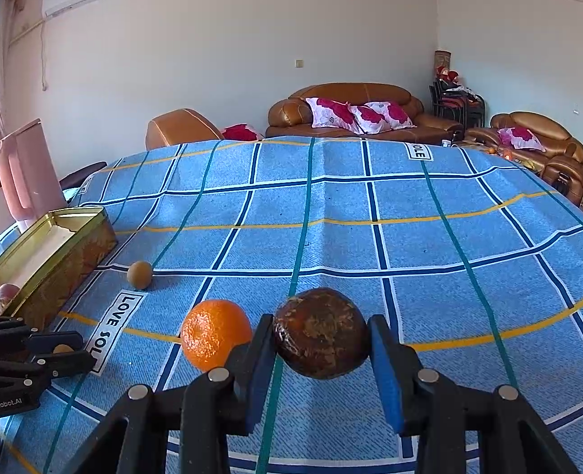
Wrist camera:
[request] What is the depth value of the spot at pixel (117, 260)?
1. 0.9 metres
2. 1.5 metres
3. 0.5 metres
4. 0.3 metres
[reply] 4. 0.3 metres
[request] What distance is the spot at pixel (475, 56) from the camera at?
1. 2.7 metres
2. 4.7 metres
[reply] 1. 2.7 metres
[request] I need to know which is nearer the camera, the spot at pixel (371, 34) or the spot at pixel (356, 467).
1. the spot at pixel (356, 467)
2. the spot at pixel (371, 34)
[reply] 1. the spot at pixel (356, 467)
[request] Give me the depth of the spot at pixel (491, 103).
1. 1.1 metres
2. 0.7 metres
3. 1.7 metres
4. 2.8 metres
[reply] 4. 2.8 metres
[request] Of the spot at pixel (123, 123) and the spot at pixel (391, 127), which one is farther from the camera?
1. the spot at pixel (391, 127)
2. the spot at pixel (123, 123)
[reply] 1. the spot at pixel (391, 127)
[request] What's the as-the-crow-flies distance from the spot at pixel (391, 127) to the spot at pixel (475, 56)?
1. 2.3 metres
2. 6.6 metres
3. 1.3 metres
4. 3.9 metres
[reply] 1. 2.3 metres
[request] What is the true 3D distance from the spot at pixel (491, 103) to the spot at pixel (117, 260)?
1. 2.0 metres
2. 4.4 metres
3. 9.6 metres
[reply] 2. 4.4 metres
